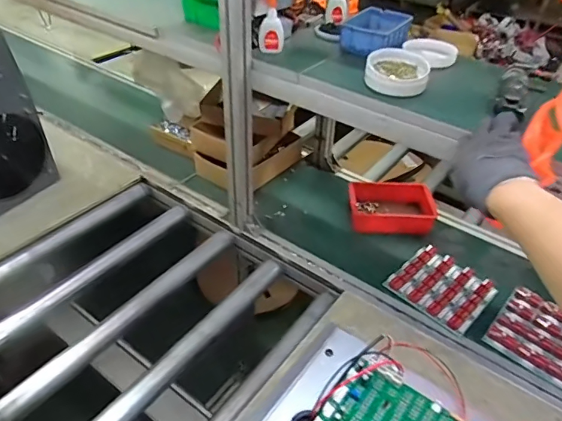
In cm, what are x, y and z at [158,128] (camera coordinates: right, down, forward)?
(-34.2, -23.2, 129.1)

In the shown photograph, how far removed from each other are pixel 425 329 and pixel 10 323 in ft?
2.608

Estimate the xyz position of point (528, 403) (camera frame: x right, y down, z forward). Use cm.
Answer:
(42.3, 33.0, 76.5)

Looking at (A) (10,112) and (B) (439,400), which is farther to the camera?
(A) (10,112)

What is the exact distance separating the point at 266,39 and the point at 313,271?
1.580 feet

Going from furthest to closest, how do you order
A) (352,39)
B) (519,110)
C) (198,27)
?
(198,27), (352,39), (519,110)

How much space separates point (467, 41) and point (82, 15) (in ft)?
3.969

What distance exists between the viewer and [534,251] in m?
0.422

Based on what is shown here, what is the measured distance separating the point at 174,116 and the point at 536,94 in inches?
34.75

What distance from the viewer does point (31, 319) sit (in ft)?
3.024

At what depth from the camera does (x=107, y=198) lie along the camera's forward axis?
116.3cm

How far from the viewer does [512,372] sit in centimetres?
80.3

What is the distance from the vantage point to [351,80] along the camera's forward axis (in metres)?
0.769

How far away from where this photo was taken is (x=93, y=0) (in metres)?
1.378

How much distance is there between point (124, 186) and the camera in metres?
1.184

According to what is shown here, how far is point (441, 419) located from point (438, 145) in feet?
1.302

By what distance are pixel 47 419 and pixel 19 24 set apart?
1.563 meters

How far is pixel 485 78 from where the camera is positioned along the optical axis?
818mm

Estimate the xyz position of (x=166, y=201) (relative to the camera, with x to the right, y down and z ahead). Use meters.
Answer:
(-0.295, -0.024, 1.187)

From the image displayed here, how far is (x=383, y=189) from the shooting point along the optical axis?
112.8 cm

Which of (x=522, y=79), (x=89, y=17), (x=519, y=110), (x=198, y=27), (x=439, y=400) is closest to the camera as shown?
(x=439, y=400)

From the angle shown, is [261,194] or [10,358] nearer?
[261,194]

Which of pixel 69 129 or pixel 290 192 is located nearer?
pixel 290 192
